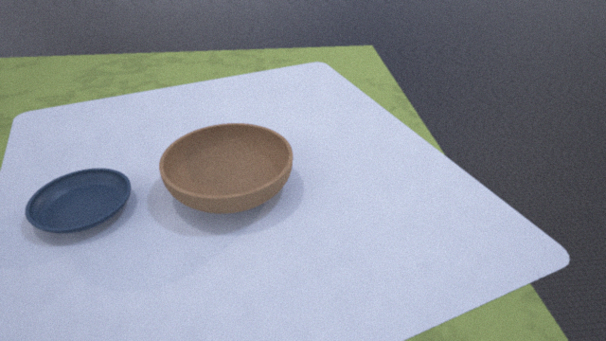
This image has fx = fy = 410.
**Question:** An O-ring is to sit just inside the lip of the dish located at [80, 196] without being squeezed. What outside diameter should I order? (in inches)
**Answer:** roughly 2.4 inches

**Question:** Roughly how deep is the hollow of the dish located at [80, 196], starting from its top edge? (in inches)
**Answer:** roughly 0.3 inches

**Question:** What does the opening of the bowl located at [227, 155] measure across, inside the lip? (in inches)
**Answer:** roughly 3.5 inches

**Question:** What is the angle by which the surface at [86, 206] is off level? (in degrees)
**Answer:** roughly 0 deg

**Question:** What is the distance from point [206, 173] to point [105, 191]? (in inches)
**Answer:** roughly 2.9 inches

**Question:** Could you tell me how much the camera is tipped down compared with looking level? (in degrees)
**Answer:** roughly 36 deg

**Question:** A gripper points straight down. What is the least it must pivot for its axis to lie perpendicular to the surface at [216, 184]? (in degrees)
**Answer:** roughly 0 deg

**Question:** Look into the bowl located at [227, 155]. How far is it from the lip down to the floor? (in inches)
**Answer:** roughly 1.0 inches

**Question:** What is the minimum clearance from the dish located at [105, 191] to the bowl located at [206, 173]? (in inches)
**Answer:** roughly 0.9 inches

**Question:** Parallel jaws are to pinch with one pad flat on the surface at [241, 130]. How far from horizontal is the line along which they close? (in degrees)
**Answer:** roughly 7 deg

